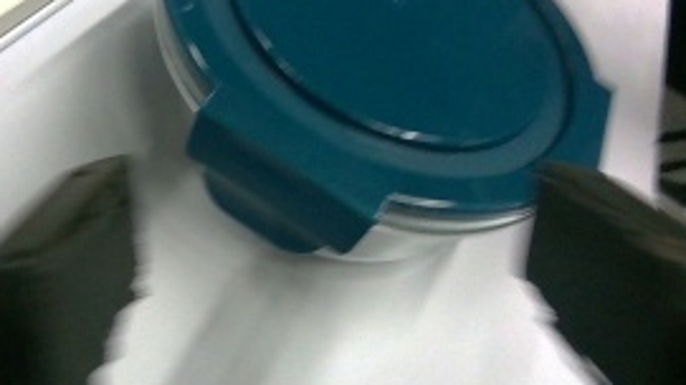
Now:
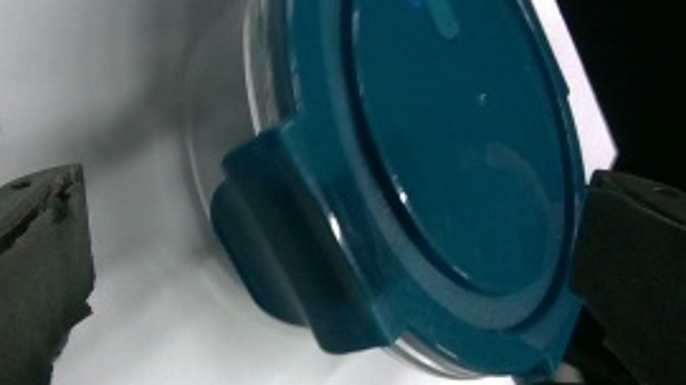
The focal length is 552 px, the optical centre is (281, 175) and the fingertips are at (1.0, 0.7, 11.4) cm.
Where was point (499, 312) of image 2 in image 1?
[519, 146]
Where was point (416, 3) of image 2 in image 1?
out of view
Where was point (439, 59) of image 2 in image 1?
out of view
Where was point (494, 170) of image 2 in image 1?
[441, 46]
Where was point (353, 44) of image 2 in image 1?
[245, 18]
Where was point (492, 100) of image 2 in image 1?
out of view
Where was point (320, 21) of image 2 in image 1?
[207, 14]
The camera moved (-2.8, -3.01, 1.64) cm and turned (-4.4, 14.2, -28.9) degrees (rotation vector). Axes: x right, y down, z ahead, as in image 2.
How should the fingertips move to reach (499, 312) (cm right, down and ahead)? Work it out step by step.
In image 1: (519, 146)
Lens distortion: small
Without the rotation = (519, 146) rotated by (4.4, -14.2, 28.9) degrees = (371, 187)
Shift in x = 371 - 499 = -128 px
Pixels from centre = 371 - 281 = 90 px
Depth = (focal length * move right - pixels from centre * move ahead) / shift = (552 * (-2.8) - 90 * 1.64) / (-128) = (-1545.6 - 147.6) / (-128) = -1693.2 / (-128) = 13.2 cm
Right of the camera = (x - centre x) * depth / focal length = (499 - 281) * 13.2 / 552 = 5.2 cm
Down from the camera = (y - centre y) * depth / focal length = (312 - 175) * 13.2 / 552 = 3.3 cm
Offset = (right, down, depth) - fingertips = (5.2, 3.3, 13.2) - (1.0, 0.7, 11.4) = (4.2, 2.6, 1.8) cm
Between the fingers? no
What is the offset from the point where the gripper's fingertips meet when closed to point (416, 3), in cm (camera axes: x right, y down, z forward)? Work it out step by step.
In image 1: out of view, so can't triangulate
Depth ~ 14.5 cm
Right of the camera = (x - centre x) * depth / focal length = (416 - 281) * 14.5 / 552 = 3.5 cm
Down from the camera = (y - centre y) * depth / focal length = (3 - 175) * 14.5 / 552 = -4.5 cm
Offset = (right, down, depth) - fingertips = (3.5, -4.5, 14.5) - (1.0, 0.7, 11.4) = (2.5, -5.2, 3.1) cm
Between the fingers? no
